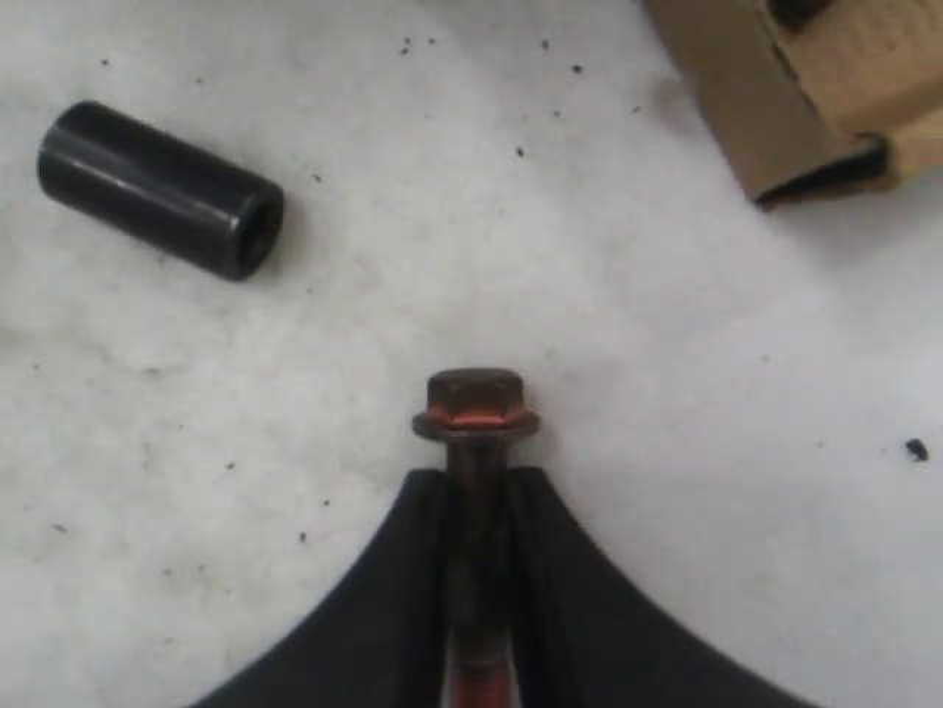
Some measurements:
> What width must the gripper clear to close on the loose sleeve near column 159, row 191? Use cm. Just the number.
1.7
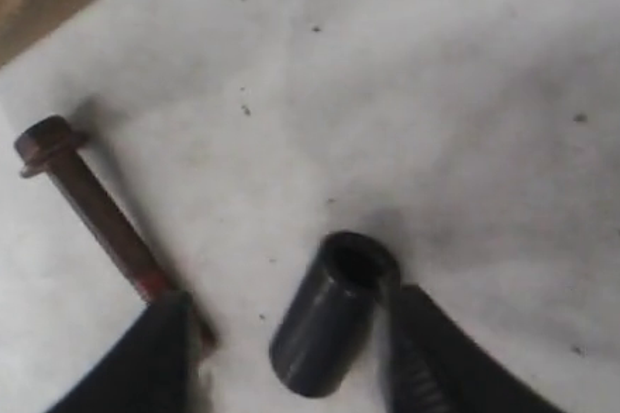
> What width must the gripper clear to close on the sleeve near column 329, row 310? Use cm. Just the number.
1.7
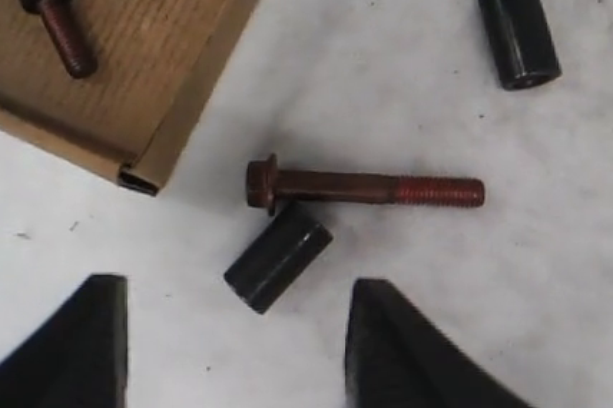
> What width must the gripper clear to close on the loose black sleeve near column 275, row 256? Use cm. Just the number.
1.7
